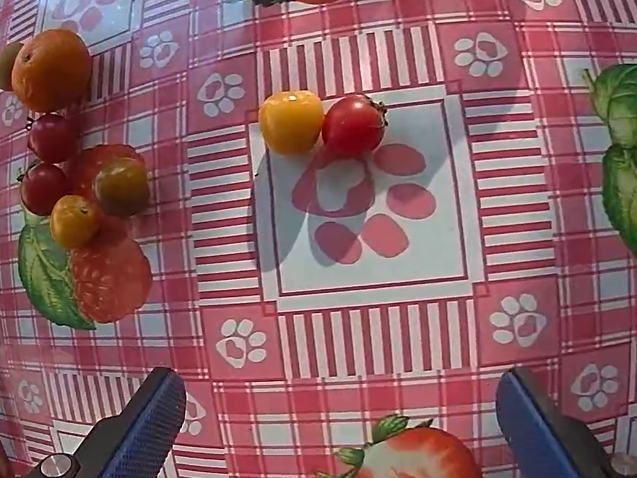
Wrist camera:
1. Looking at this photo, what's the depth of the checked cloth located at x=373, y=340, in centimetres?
Approximately 15.1 centimetres.
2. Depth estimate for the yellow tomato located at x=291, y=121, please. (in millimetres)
I'd estimate 138 millimetres.
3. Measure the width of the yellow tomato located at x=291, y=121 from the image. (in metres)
I'd say 0.022 metres.
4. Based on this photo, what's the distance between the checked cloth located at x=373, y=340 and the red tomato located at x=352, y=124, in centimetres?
Looks like 7.2 centimetres.
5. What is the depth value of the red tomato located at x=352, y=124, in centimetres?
Depth: 13.6 centimetres.
